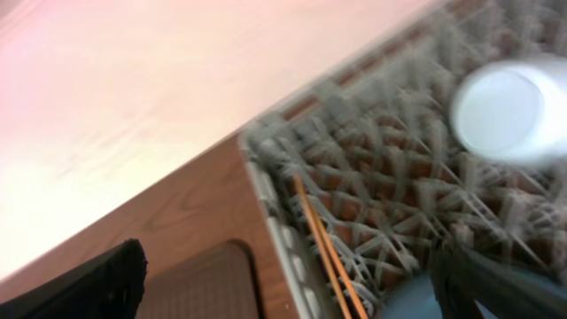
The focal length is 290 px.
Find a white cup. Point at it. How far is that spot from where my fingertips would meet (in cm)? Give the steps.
Where the fingertips would meet: pixel (280, 263), depth ≈ 9.5 cm
White cup: pixel (508, 107), depth ≈ 27.5 cm
Ahead = object depth − fingertip depth = 27.5 − 9.5 = 18.0 cm
Right of the fingertips ≈ 22.0 cm
Down from the fingertips ≈ -8.4 cm
Straight-line distance = √(ahead² + right² + down²) = √(18.0² + 22.0² + (-8.4)²) = 29.6 cm
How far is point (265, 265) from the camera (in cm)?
41.6
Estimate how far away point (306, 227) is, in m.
0.406
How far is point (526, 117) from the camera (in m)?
0.263
